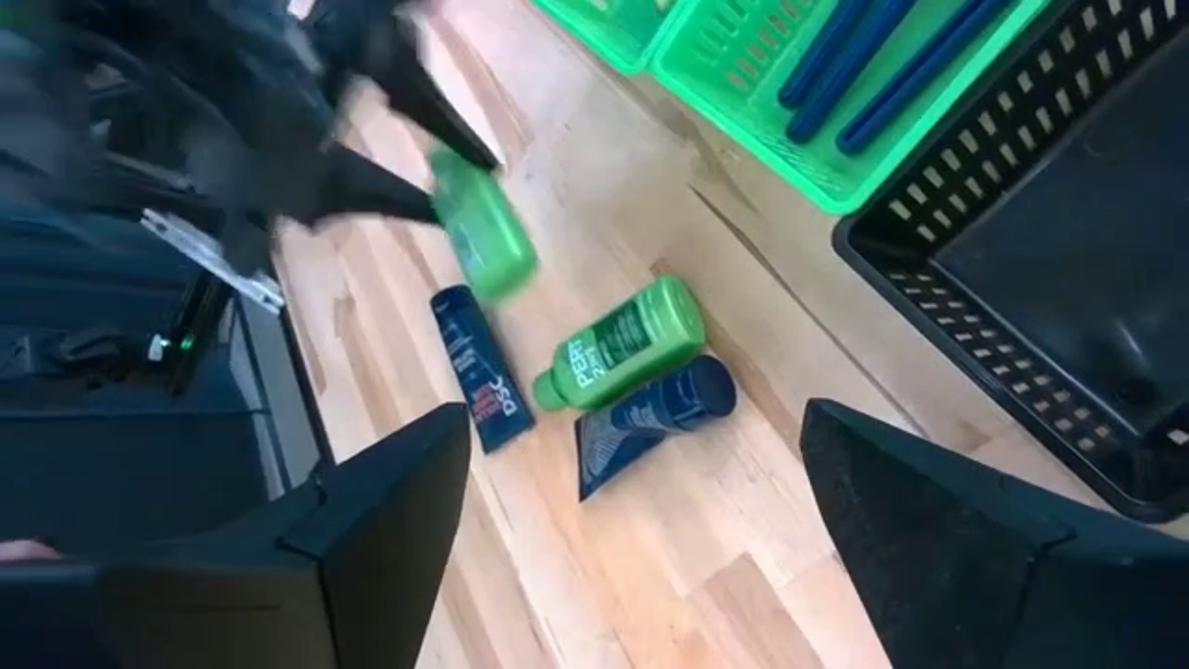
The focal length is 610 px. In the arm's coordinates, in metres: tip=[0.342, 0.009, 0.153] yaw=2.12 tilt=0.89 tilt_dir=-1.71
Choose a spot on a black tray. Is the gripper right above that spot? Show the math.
Black tray: at (1041, 318)
Going straight down, the gripper lands at: (916, 428)
Error right in the picture ≈ 0.042 m
Error up in the picture ≈ 0.036 m
Picture right, in the arm's axes = (cos(yaw), sin(yaw)) = (cos(2.12), sin(2.12)) = (-0.522, 0.853)
Picture up, in the arm's axes = (-sin(yaw), cos(yaw)) = (-0.853, -0.522)
Move = error right · picture right + error up · picture up = 0.042 · (-0.522, 0.853) + 0.036 · (-0.853, -0.522) = (-0.053, 0.017) m
Goal = tip + move = (0.342, 0.009) + (-0.053, 0.017) = (0.289, 0.026) m
Distance to move = √((-0.053)² + 0.017²) = 0.056 m
Lined up (within 0.02 m)? 0.056 ≥ 0.02, so no
